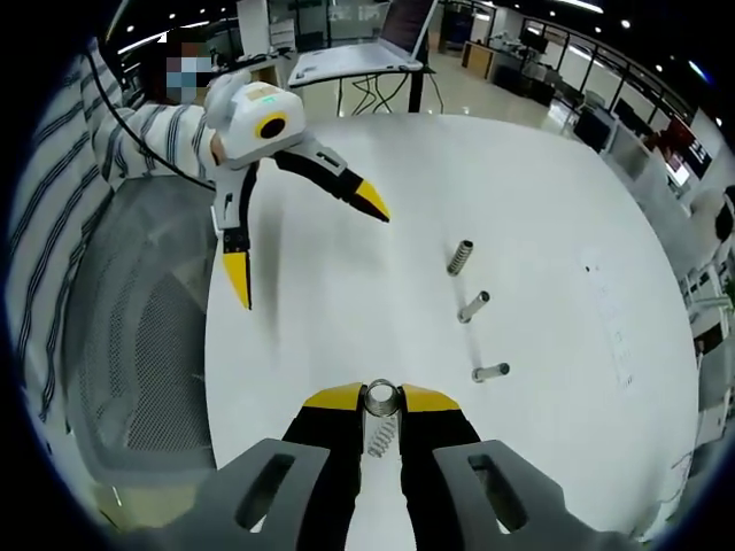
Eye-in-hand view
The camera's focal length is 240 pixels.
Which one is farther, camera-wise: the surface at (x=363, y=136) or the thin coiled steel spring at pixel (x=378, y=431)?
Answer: the surface at (x=363, y=136)
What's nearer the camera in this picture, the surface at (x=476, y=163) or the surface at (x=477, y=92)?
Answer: the surface at (x=476, y=163)
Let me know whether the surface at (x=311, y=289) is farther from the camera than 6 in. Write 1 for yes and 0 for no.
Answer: 1
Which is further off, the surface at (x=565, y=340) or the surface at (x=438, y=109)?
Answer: the surface at (x=438, y=109)
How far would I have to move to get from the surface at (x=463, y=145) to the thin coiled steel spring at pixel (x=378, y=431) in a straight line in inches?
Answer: 20.6 in
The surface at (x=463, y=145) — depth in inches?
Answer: 17.2 in
